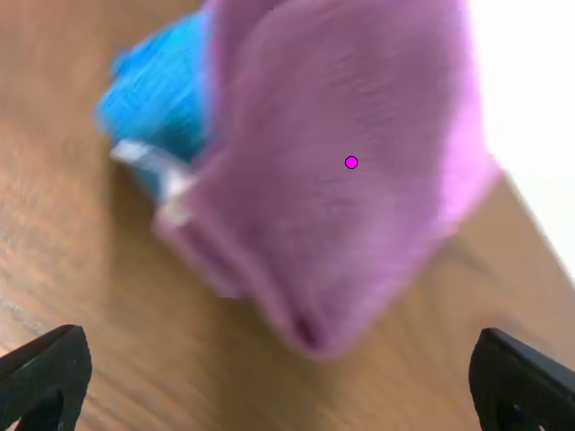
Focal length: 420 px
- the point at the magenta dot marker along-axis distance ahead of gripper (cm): 8.2
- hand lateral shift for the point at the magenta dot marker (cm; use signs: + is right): +3.0
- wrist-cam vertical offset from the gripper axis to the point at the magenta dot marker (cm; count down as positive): -1.4
